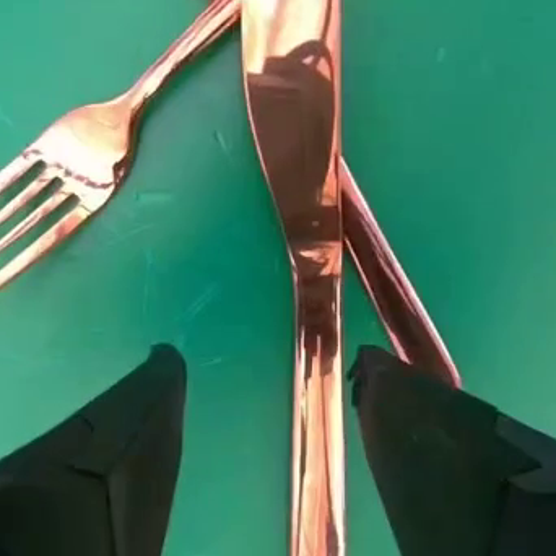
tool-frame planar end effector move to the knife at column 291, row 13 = 0 in to the right / 3 in up
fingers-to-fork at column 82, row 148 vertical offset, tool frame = 2 in up
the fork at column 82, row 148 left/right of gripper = left
